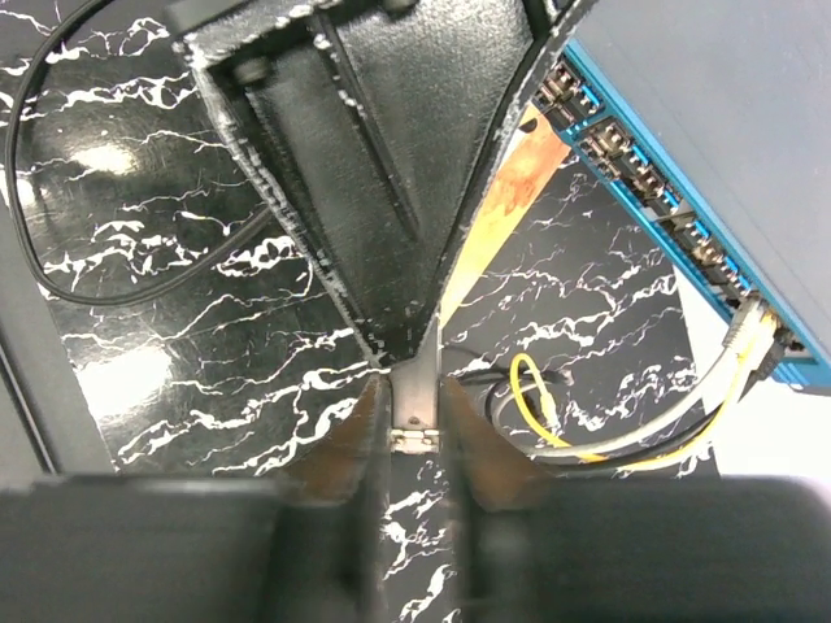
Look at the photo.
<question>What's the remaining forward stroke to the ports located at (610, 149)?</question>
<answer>Roughly 14.1cm.</answer>
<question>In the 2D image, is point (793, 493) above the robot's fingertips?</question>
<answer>No.</answer>
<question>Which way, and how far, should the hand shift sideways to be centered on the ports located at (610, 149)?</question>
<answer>Right by 9.6cm.</answer>
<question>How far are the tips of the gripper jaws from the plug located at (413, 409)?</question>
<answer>Roughly 1.1cm.</answer>
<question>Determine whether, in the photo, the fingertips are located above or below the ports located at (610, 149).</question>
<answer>Below.</answer>
